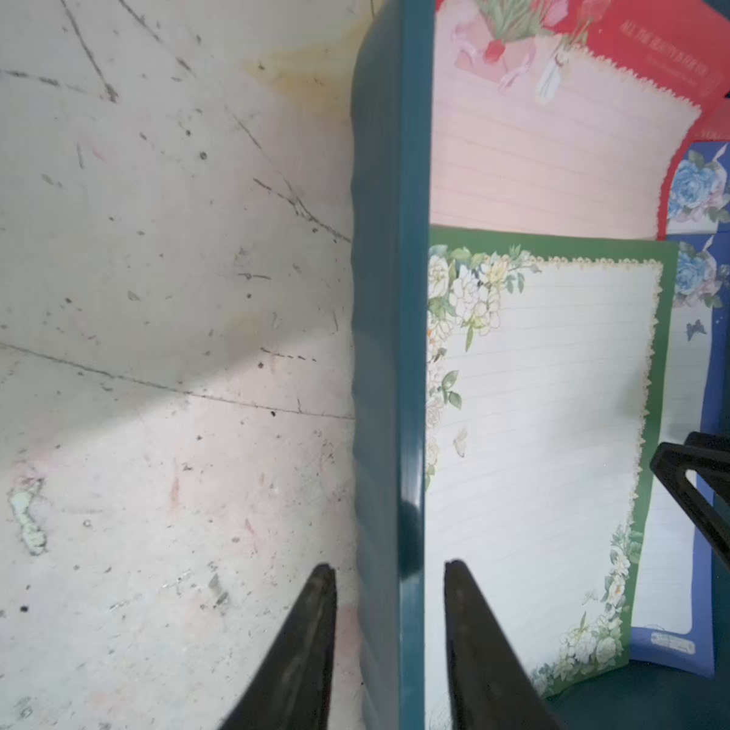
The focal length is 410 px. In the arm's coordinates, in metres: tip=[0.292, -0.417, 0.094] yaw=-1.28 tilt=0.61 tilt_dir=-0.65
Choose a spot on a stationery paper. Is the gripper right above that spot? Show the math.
Stationery paper: pixel (547, 310)
Spot straight below the gripper: (297, 471)
Gap right in the picture ≈ 0.116 m
Gap up in the picture ≈ 0.057 m
Picture right, in the arm's axes = (cos(yaw), sin(yaw)) = (cos(-1.28), sin(-1.28)) = (0.287, -0.958)
Picture up, in the arm's axes = (-sin(yaw), cos(yaw)) = (0.958, 0.287)
Move = gap right · picture right + gap up · picture up = 0.116 · (0.287, -0.958) + 0.057 · (0.958, 0.287) = (0.088, -0.095) m
Target = tip + move = (0.292, -0.417) + (0.088, -0.095) = (0.380, -0.512) m
Distance to move = √(0.088² + (-0.095)²) = 0.129 m
Lined up (within 0.02 m)? 0.129 ≥ 0.02, so no
